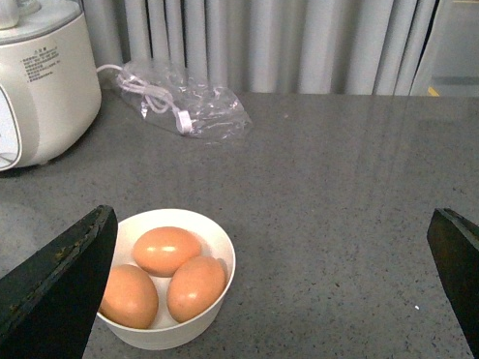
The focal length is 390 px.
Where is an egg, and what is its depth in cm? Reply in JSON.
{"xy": [130, 303], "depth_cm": 28.0}
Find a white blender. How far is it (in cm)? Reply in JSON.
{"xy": [14, 93], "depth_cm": 40.3}
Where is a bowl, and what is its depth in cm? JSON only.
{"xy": [166, 334], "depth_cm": 26.8}
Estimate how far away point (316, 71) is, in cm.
68.0
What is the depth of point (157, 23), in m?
0.620
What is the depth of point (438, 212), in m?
0.098
